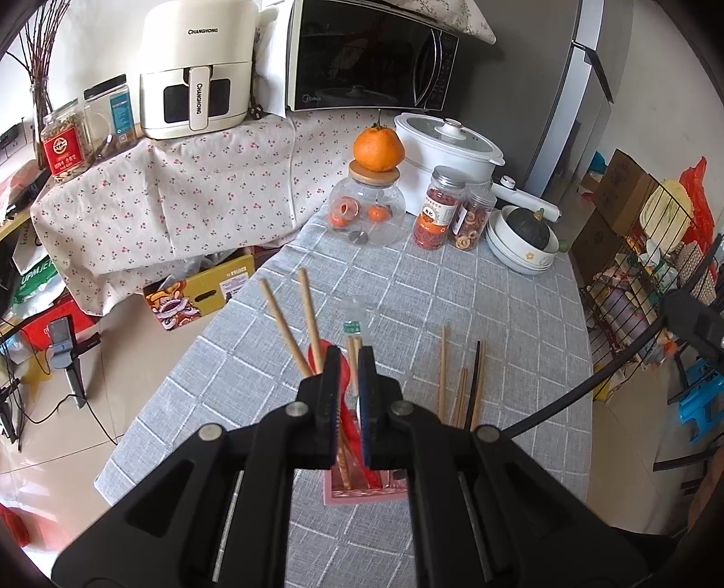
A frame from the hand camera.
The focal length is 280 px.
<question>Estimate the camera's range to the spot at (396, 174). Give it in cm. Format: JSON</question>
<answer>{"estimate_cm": 41.5}</answer>
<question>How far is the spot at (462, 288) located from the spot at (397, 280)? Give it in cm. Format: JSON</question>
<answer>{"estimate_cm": 11.4}</answer>
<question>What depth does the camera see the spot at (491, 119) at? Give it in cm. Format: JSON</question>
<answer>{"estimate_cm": 66.7}</answer>
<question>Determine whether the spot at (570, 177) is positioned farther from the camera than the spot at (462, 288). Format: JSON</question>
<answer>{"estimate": true}</answer>
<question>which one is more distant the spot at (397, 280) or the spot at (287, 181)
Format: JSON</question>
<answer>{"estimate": "spot at (287, 181)"}</answer>
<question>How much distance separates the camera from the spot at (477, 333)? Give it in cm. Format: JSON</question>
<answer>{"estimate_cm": 38.5}</answer>
